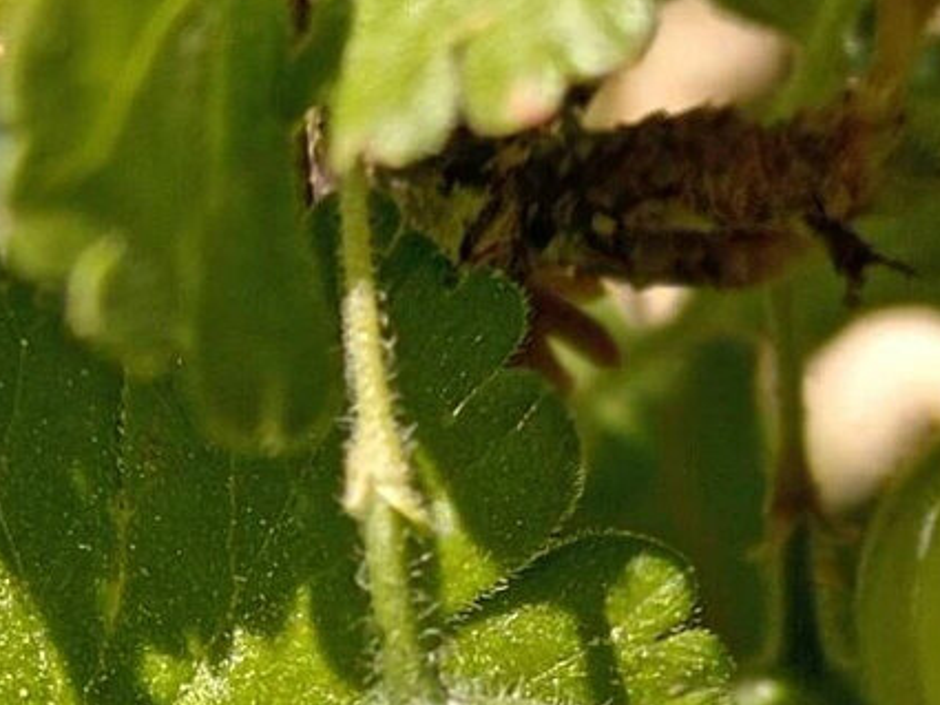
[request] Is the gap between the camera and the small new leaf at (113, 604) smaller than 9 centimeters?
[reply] No
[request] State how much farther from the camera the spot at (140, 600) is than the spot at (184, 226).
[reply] About 2.0 centimeters
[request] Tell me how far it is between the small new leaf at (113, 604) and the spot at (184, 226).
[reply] About 2.2 centimeters
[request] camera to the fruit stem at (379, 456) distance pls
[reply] About 12.5 centimeters
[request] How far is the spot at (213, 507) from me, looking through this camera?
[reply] About 13.7 centimeters
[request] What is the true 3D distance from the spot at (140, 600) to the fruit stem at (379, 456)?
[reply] About 1.6 centimeters
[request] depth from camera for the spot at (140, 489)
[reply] About 13.8 centimeters
